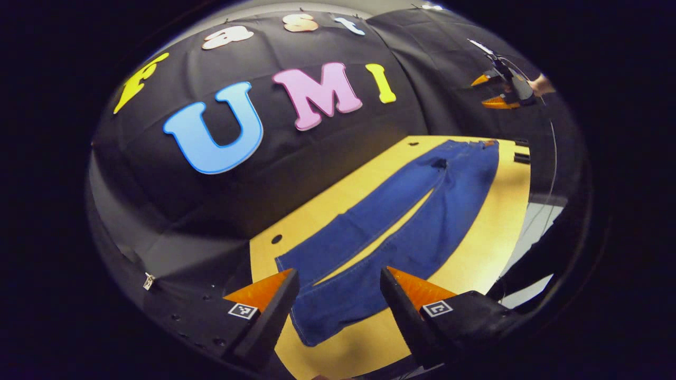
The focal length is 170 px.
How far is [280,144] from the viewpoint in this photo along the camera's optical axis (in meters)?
0.54

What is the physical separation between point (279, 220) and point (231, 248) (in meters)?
0.25

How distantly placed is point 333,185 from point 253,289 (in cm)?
62.1

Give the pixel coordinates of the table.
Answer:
[478, 248]

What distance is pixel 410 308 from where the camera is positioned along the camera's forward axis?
0.223 ft

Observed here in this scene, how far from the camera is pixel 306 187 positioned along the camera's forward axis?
650 millimetres

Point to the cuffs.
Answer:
[317,311]

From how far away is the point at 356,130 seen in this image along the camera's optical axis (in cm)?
66.6

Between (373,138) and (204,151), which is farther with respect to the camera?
(373,138)

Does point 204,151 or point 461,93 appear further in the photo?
point 461,93

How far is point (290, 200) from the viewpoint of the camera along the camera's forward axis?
0.64m

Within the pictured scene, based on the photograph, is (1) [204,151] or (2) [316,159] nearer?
(1) [204,151]

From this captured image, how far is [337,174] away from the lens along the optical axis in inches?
27.46

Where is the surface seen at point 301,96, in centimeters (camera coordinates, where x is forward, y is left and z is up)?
(51.1, 12.7, 39.7)

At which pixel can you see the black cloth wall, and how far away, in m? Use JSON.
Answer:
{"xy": [296, 153], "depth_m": 0.581}

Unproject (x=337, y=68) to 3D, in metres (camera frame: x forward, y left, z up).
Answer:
(0.518, -0.004, 0.588)

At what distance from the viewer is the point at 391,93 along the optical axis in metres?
0.69

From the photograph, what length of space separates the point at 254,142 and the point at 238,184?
17.2cm

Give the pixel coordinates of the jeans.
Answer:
(401, 231)

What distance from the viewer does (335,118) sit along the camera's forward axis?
607mm

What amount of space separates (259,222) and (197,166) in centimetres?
33.5
